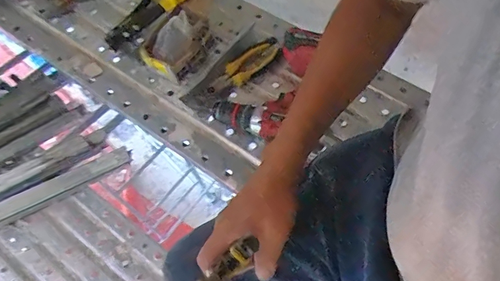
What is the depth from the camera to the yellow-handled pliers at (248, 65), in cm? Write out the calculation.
Edge pixels: (207, 93), (279, 43)
Real span across the line of sight ~ 17.0 cm
Apparent span = sqrt((279 - 207)**2 + (93 - 43)**2) = 88 px
Focal length ~ 380 px
Distance = focal length * real span / apparent span = 380 * 17.0 / 88 = 73.4 cm
